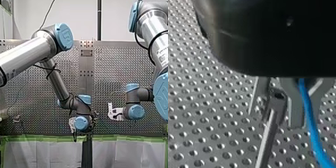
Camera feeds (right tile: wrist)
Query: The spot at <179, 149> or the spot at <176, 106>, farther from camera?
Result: The spot at <176, 106>.
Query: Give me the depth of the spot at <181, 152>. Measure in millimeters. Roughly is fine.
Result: 326 mm.
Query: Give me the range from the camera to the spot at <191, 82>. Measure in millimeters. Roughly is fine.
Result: 431 mm.
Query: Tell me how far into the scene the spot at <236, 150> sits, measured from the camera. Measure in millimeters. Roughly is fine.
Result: 340 mm.
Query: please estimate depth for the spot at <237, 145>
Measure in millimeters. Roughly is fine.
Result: 346 mm.
